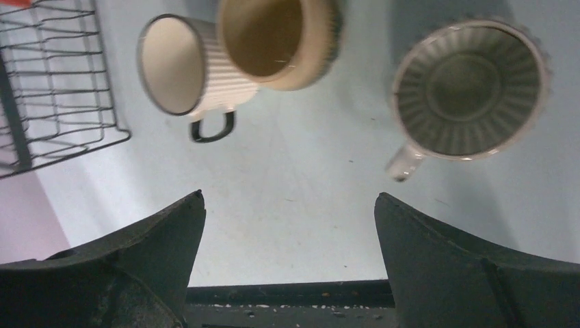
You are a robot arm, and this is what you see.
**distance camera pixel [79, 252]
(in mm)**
That's 77 mm.

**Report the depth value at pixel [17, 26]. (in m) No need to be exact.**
About 0.55 m from the camera.

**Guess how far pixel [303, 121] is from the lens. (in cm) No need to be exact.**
Roughly 33 cm from the viewpoint.

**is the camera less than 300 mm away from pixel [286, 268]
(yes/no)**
no

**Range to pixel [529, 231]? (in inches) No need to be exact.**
The depth is 10 in.

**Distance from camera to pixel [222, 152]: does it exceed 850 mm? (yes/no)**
no

